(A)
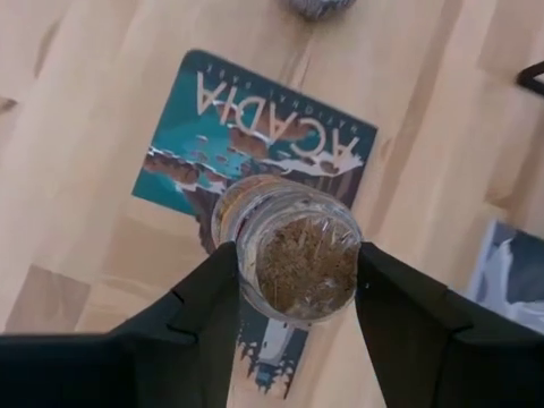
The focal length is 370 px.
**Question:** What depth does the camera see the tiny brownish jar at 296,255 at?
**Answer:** Judging by eye, the tiny brownish jar at 296,255 is 10.2 centimetres from the camera.

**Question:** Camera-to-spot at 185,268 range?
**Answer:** In this image, the depth of the spot at 185,268 is roughly 25.8 centimetres.

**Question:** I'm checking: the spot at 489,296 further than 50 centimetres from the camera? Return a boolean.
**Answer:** false

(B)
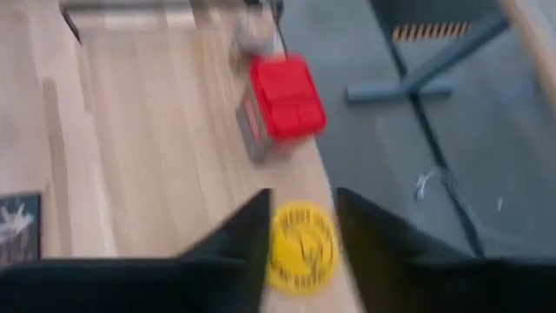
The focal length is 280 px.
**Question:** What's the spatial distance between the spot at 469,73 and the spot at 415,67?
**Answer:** distance from the spot at 469,73 to the spot at 415,67 is roughly 38.2 centimetres

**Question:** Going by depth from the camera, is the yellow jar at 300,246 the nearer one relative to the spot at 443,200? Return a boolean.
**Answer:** true

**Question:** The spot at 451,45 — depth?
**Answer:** The spot at 451,45 is at a depth of 113.3 centimetres.

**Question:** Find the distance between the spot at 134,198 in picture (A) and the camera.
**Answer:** The camera is separated from the spot at 134,198 in picture (A) by 25.3 centimetres.

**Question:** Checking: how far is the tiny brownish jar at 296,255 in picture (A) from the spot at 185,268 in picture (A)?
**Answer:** The direct distance between the tiny brownish jar at 296,255 in picture (A) and the spot at 185,268 in picture (A) works out to 17.3 centimetres.

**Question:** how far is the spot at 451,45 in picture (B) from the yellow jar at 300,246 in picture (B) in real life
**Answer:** The 3D distance between the yellow jar at 300,246 in picture (B) and the spot at 451,45 in picture (B) comes to 129.6 centimetres.

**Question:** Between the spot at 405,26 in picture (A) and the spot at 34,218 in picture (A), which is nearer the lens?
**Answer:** Weighing the spot at 34,218 in picture (A) against the spot at 405,26 in picture (A) for camera distance, the nearer is the spot at 34,218 in picture (A).

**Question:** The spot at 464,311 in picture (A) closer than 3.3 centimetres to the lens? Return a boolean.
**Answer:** false

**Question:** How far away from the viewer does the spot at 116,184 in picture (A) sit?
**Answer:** The distance from the camera to the spot at 116,184 in picture (A) is 25.8 centimetres.

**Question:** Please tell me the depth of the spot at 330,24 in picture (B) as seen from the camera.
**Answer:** The spot at 330,24 in picture (B) appears at a camera distance of 146.6 centimetres.

